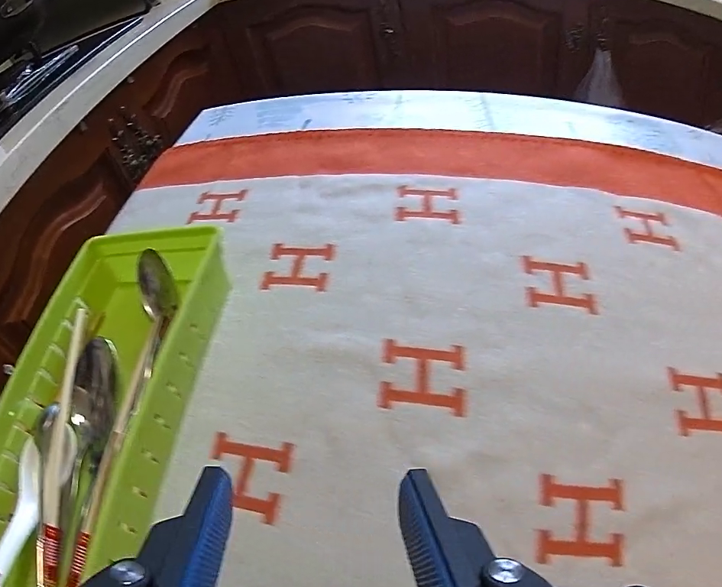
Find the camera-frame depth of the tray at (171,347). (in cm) 23.7 centimeters.
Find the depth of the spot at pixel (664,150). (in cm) 39.7 centimeters.
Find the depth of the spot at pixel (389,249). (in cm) 32.6 centimeters.
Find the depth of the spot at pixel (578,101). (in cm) 84.1 centimeters.
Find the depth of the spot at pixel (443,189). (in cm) 36.4 centimeters.
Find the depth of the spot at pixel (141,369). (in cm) 26.4 centimeters.
